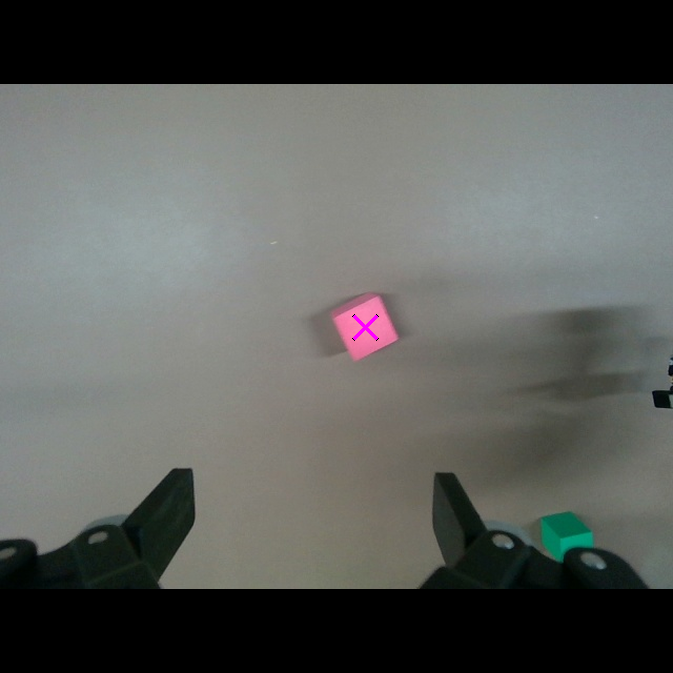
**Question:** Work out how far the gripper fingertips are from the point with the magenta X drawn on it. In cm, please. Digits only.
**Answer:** 33.5

